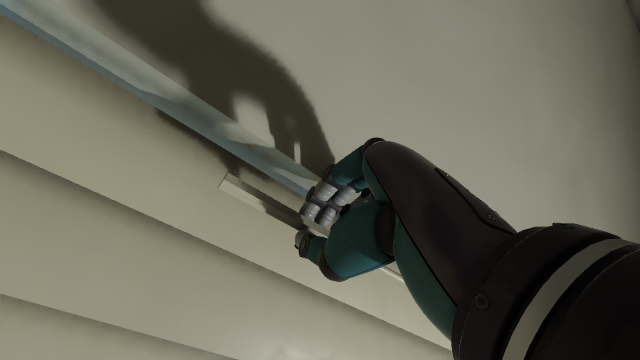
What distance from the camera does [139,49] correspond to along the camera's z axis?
0.171 meters

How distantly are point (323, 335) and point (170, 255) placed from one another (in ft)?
0.588

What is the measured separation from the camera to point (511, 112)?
407mm

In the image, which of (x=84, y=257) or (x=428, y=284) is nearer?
(x=428, y=284)

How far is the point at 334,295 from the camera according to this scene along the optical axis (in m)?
0.263

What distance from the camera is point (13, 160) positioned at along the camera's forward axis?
0.566ft

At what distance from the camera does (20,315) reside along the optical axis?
0.543 ft

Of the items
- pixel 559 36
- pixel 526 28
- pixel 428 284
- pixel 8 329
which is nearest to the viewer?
pixel 428 284

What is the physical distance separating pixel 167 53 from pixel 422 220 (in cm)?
21.2

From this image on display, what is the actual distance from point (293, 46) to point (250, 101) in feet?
0.245

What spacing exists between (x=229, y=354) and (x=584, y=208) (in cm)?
73.5

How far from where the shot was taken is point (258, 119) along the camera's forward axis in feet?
0.674

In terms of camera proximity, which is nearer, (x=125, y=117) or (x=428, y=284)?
(x=428, y=284)

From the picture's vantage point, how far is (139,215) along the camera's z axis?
203 millimetres

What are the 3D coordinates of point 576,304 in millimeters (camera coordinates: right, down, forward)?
(49, 24, 44)

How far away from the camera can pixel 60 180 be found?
18.3 centimetres

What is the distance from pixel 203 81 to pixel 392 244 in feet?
0.616

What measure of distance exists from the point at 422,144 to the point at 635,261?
0.269 m

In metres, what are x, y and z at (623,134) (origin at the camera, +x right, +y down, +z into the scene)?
(0.904, -0.136, 0.696)

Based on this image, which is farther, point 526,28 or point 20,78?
point 526,28

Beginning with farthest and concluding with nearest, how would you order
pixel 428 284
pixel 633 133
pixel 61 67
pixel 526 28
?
pixel 633 133 → pixel 526 28 → pixel 61 67 → pixel 428 284

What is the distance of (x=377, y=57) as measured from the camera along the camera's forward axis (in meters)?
0.276

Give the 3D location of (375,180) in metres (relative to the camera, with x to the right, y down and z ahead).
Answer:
(0.027, 0.000, 0.113)
